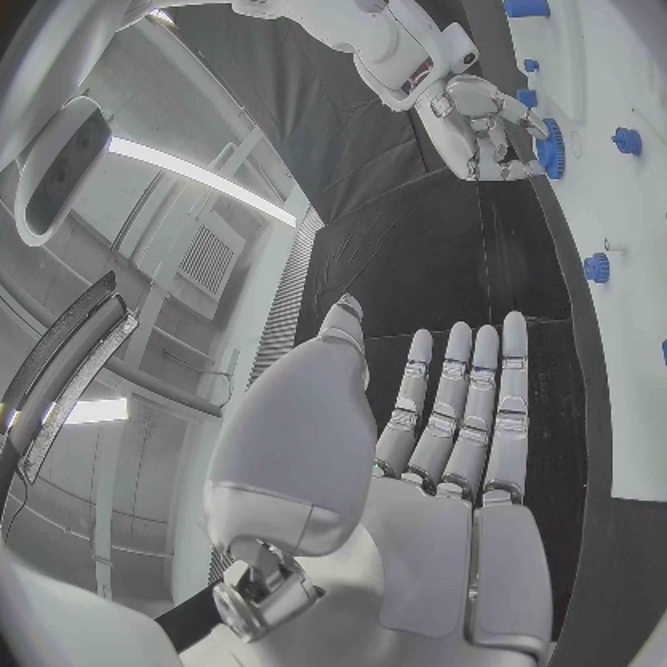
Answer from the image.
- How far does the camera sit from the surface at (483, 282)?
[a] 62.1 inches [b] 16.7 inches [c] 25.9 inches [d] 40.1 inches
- c
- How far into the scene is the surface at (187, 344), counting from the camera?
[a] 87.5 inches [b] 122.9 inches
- a
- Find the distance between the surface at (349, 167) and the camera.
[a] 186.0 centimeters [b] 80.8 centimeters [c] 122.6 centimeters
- c
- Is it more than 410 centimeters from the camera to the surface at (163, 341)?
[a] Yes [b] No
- b
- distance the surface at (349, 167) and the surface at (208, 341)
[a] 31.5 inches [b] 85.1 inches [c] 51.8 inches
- b
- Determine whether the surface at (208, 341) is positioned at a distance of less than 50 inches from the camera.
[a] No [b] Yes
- a
